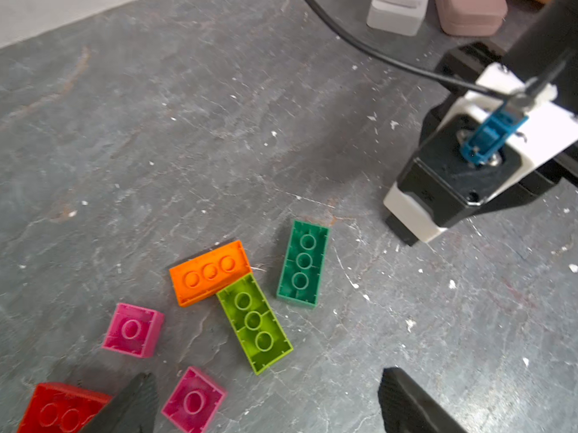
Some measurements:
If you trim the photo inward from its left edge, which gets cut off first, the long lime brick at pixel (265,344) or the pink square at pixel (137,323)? the pink square
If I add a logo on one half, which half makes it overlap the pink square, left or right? left
